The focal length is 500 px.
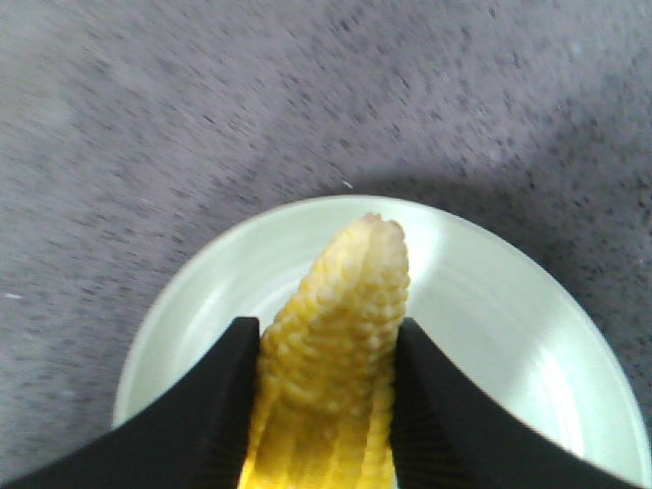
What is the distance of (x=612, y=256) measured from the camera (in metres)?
0.20

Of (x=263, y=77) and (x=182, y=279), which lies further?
(x=263, y=77)

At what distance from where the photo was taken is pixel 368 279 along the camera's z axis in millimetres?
103

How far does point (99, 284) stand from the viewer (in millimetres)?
243

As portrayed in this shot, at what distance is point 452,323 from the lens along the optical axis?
0.654 feet

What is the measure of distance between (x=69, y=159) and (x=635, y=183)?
0.26 metres

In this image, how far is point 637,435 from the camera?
0.17m

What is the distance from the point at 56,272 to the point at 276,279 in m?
0.12

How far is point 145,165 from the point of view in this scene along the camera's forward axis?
0.816 ft

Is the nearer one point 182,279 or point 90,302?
point 182,279

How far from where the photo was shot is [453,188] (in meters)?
0.21

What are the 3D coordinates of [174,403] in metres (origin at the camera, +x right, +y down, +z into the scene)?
(-0.023, 0.027, 0.078)

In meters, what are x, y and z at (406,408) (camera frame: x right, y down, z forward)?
(0.012, 0.028, 0.080)

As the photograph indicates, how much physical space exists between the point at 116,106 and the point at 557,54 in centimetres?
21.1

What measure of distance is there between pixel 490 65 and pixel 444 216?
0.08 m

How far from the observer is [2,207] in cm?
25.3

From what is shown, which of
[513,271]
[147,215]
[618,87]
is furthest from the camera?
[147,215]

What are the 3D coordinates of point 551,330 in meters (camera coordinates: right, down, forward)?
(0.080, 0.036, 0.182)

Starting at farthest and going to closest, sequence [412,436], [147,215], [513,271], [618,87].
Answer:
[147,215], [618,87], [513,271], [412,436]

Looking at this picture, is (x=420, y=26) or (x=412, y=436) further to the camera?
(x=420, y=26)

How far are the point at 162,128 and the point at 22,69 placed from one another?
9.6cm

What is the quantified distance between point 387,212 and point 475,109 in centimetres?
6.6

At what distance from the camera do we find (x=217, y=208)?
238 millimetres
